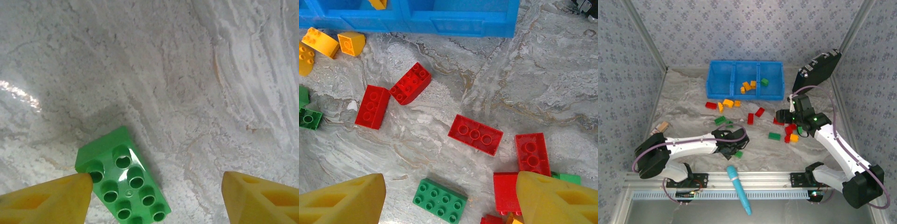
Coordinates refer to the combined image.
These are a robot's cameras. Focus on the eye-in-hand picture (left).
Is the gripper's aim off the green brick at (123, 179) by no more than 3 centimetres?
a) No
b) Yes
b
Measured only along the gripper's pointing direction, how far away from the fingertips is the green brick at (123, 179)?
0.8 centimetres
